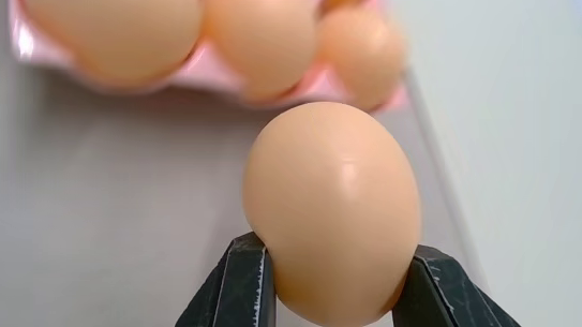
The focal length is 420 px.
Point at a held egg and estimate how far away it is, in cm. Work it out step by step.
Position in the image: (332, 226)
Edges: (294, 108), (380, 316)
Apparent size = √((380 − 294)² + (316 − 108)²) = 225 px
Real size ≈ 4.5 cm
Depth = focal length × real size ÷ apparent size = 420 × 4.5 ÷ 225 = 8.4 cm
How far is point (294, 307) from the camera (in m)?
0.09
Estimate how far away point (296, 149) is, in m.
0.08
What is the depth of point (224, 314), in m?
0.06
